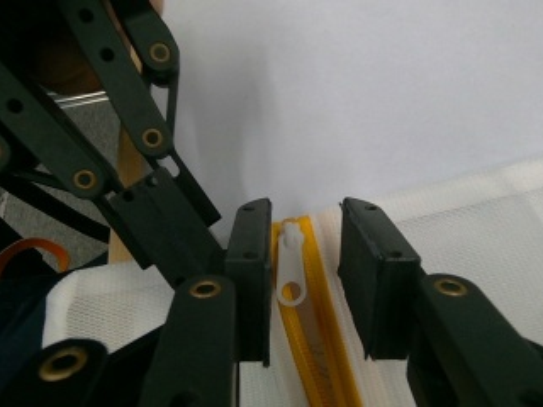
For this image, determine the depth of the orange zipper at (316, 340). Report lengths in cm. Number only. 11
camera to the point at (267, 390) distance pls
Report lengths in cm. Number only. 10
Next: depth of the point at (22, 19) minus depth of the point at (211, 309). Report lengths in cm. Number only. 3
At what distance from the camera does the point at (291, 51) appear? Report lengths in cm. Number only. 17
is the camera less than 20 centimeters away from the point at (467, 202)
True or false? true
